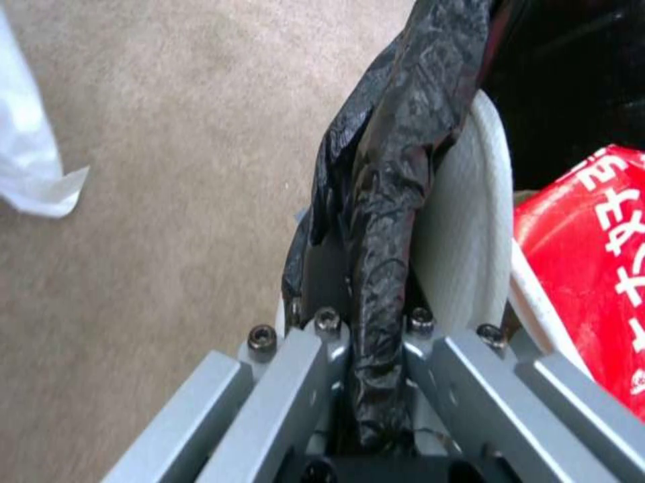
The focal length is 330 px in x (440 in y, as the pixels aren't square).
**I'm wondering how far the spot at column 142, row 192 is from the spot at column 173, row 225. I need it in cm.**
6.1 centimetres

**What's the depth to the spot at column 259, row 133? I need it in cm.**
61.2 centimetres

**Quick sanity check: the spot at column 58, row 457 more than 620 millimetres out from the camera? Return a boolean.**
false

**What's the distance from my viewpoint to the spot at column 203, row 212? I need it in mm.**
505 millimetres

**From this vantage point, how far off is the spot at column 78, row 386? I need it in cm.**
36.6 centimetres

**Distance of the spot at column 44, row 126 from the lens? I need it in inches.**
13.8 inches

